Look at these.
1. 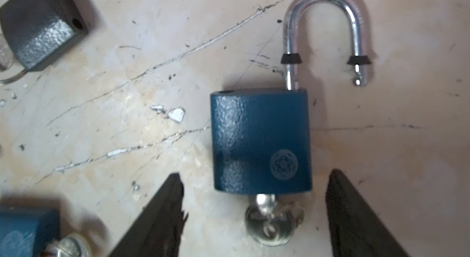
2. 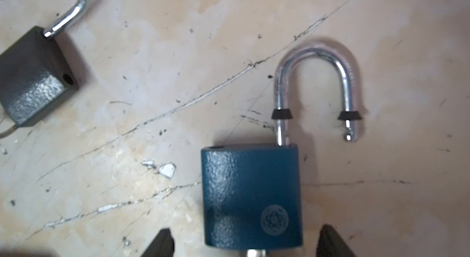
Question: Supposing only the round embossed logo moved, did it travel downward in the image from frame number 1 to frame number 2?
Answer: yes

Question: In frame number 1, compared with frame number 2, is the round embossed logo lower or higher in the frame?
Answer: higher

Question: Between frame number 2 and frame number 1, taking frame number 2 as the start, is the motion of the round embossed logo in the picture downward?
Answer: no

